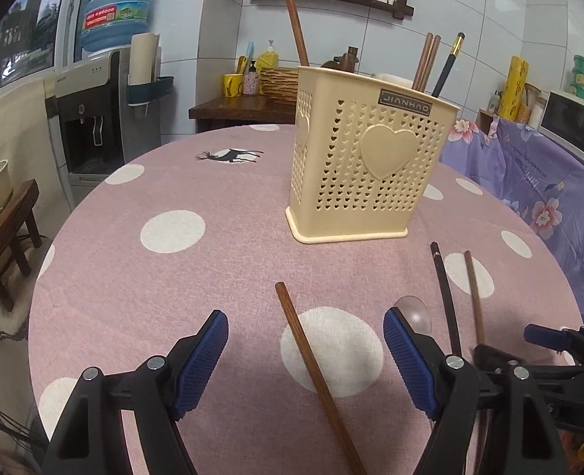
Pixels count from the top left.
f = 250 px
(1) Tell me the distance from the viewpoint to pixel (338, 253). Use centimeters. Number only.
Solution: 23.3
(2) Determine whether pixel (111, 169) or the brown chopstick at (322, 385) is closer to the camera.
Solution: brown chopstick at (322, 385)
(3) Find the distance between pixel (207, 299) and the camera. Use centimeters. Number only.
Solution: 17.7
